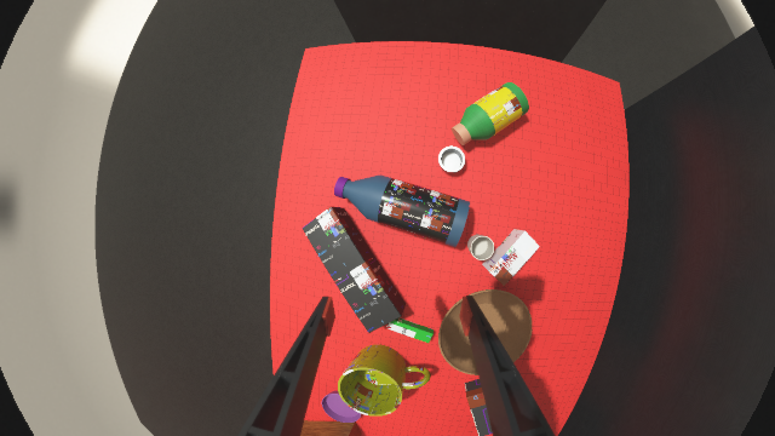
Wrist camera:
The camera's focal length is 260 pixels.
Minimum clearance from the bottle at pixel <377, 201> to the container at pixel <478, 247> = 2 centimeters
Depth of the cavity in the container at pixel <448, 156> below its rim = 2 centimeters
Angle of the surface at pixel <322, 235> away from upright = 90°
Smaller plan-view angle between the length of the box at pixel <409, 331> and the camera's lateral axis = 19°
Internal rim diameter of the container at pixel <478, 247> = 3 centimeters
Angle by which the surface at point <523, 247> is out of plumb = 90°
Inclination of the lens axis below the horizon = 80°
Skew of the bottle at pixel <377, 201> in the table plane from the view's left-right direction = 17°
